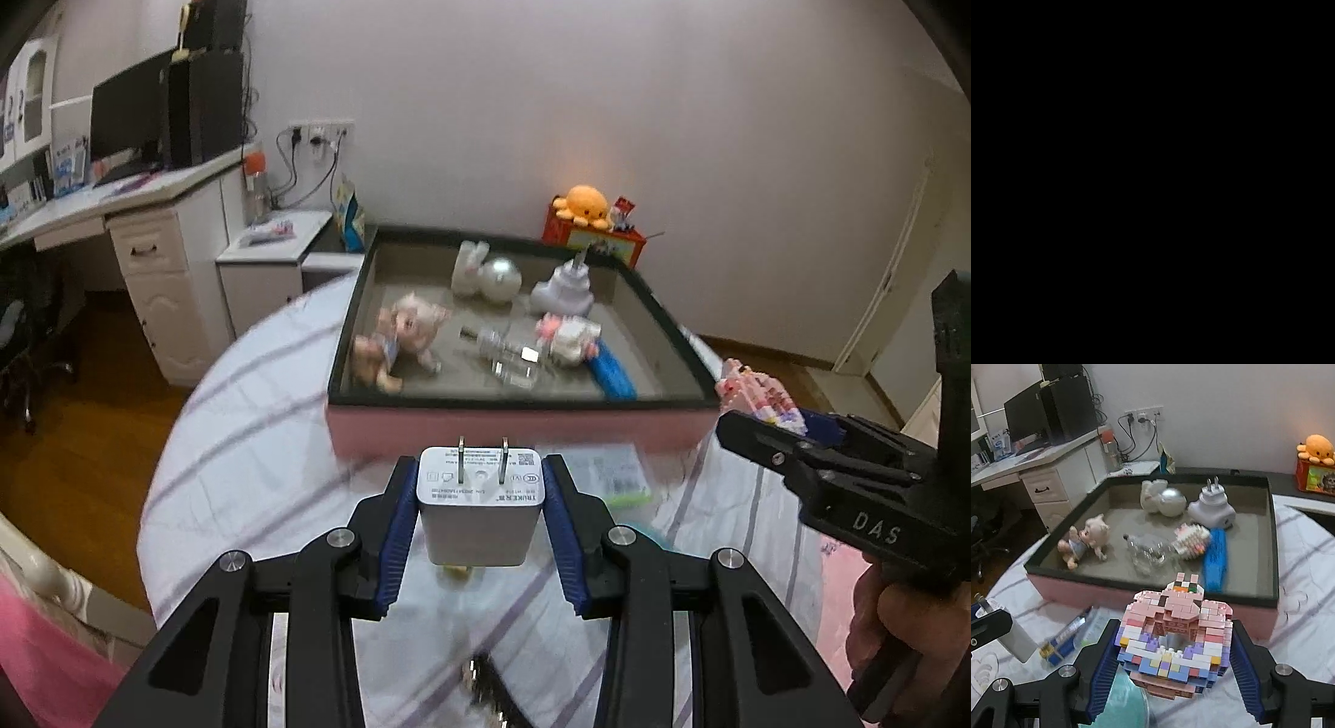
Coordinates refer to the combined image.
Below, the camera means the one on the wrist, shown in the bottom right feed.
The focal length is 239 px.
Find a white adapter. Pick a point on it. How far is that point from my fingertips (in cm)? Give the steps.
Where the fingertips would meet: pixel (1175, 631), depth: about 12.9 cm
White adapter: pixel (1213, 508), depth: about 30.2 cm
Forward = object depth - fingertip depth = 30.2 - 12.9 = 17.3 cm
Right of the fingertips: about 5.1 cm
Down from the fingertips: about -11.2 cm
Distance = sqrt(forward^2 + right^2 + down^2) = sqrt(17.3^2 + 5.1^2 + (-11.2)^2) = 21.2 cm
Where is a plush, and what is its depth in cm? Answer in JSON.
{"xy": [1318, 448], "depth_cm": 82.1}
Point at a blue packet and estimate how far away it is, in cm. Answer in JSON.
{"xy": [1062, 643], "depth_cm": 21.1}
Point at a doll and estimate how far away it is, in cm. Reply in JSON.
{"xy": [1085, 541], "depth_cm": 30.3}
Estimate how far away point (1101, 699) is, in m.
0.074
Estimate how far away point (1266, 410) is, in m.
0.951
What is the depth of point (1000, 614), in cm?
13.4
